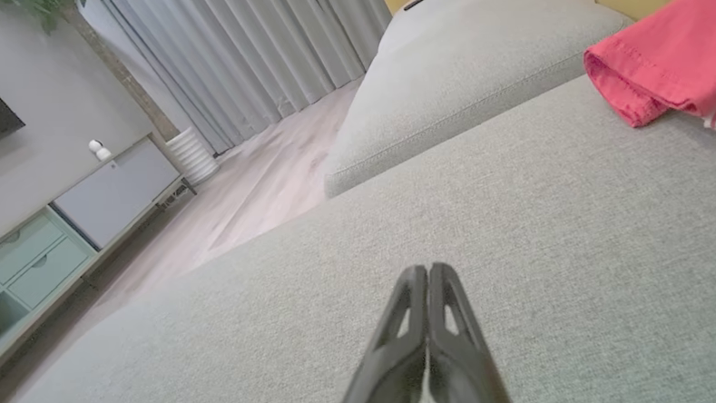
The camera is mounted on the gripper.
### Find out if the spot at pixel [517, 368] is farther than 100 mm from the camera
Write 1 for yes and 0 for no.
1

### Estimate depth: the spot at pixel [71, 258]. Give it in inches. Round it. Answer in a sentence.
The z-distance from the camera to the spot at pixel [71, 258] is 92 in.

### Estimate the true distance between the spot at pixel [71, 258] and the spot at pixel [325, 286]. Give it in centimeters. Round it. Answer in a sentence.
A straight line from the spot at pixel [71, 258] to the spot at pixel [325, 286] would be 244 cm long.

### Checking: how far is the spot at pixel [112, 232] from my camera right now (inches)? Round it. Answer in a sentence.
Relative to the camera, the spot at pixel [112, 232] sits at a depth of 103 in.

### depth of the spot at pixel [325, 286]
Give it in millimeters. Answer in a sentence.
The distance from the camera to the spot at pixel [325, 286] is 324 mm.

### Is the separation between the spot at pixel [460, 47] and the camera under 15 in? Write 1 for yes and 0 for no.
0

